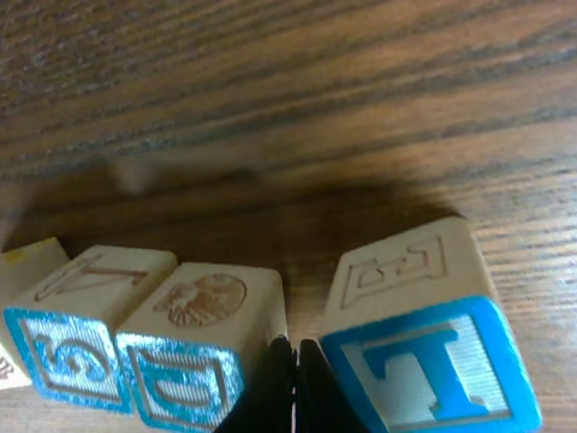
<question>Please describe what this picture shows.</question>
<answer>The picture shows a dark gripper at the lower edge, close to wooden alphabet blocks with blue-framed faces resting on a brown wood-grain surface.</answer>
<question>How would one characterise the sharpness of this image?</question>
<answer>Somewhat soft and slightly blurry.</answer>
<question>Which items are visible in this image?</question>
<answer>Several wooden toy blocks, a wood-grain surface and dark gripper fingers are visible.</answer>
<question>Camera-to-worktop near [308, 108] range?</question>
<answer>3.4 in</answer>
